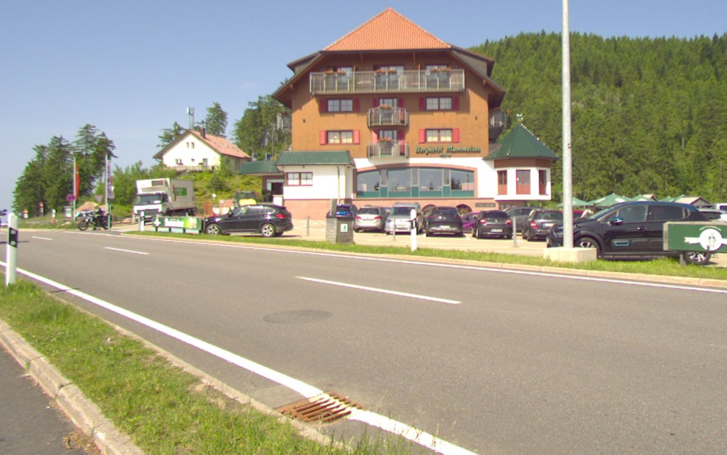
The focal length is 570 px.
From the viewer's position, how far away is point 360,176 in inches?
2092

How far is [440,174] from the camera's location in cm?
5201

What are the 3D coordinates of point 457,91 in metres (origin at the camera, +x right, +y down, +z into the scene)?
(8.37, -11.73, 50.03)

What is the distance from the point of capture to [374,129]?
173 ft

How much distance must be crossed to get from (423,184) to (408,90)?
27.4 ft

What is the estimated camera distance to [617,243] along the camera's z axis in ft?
42.4

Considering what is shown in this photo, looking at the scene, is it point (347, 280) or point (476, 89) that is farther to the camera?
point (476, 89)

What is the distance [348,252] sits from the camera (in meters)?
16.6

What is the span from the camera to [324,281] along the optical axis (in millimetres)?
10967

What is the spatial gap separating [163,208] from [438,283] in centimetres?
4340

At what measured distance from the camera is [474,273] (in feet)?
38.6

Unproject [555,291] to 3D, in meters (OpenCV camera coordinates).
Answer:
(3.03, 0.98, 8.89)

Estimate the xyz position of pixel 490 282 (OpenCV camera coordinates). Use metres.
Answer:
(2.26, 0.96, 10.08)

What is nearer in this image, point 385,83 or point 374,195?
point 374,195

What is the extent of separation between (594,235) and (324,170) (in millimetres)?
40420

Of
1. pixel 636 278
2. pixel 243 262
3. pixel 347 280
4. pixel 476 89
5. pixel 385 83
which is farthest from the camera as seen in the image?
pixel 385 83

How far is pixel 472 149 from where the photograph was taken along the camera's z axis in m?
51.2

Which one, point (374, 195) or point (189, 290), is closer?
point (189, 290)

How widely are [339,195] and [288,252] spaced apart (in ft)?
111

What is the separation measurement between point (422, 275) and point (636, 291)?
4.33 metres

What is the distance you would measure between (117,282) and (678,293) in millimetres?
9849

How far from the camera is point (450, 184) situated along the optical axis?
5194 cm

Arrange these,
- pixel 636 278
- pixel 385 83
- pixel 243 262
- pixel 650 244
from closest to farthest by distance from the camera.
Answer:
pixel 636 278
pixel 650 244
pixel 243 262
pixel 385 83
